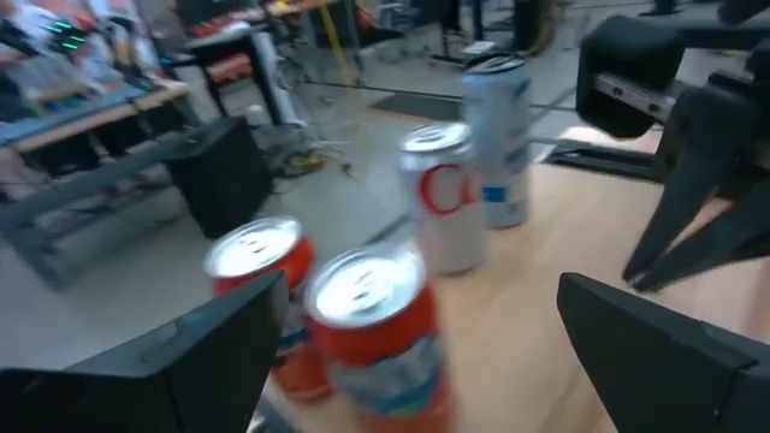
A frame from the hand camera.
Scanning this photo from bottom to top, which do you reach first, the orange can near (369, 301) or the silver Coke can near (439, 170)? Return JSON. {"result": "the orange can"}
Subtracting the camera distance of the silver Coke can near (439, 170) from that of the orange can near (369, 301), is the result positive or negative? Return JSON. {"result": "negative"}
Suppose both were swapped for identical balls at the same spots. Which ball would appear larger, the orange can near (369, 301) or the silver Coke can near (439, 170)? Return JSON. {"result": "the orange can"}
